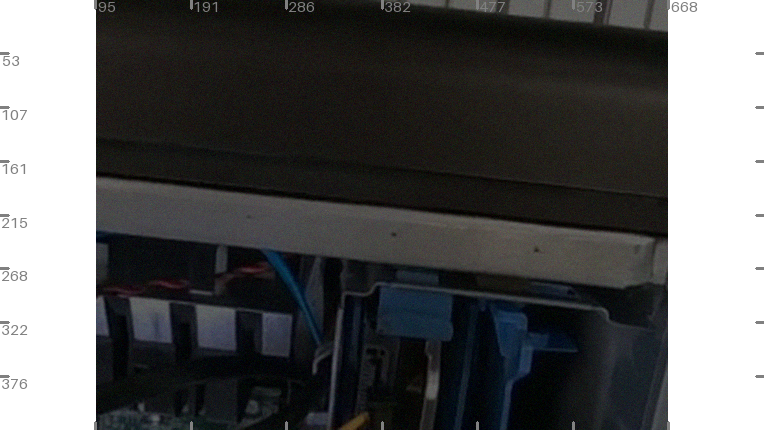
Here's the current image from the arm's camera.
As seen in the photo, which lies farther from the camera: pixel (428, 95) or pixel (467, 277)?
pixel (467, 277)
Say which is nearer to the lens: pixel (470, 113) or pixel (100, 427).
pixel (470, 113)
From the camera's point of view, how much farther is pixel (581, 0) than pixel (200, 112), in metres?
0.171
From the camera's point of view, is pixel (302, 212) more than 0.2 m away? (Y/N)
N
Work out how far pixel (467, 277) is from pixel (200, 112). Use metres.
0.068
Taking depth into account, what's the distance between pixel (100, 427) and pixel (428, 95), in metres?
0.250
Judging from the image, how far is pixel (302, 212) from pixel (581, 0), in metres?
0.210
